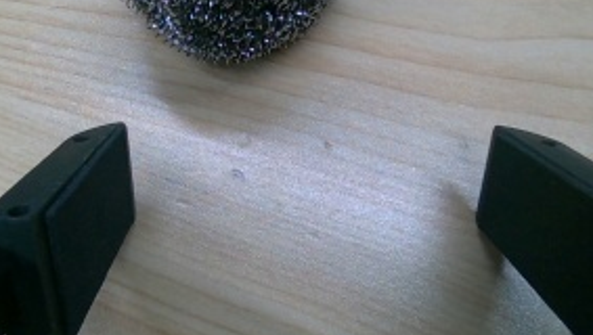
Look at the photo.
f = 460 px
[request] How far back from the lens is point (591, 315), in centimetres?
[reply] 7.0cm
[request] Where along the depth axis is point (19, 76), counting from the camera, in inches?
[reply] 4.5in
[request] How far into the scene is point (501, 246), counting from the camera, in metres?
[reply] 0.099m
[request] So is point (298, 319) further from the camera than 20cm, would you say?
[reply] no
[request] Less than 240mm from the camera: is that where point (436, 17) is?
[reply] yes
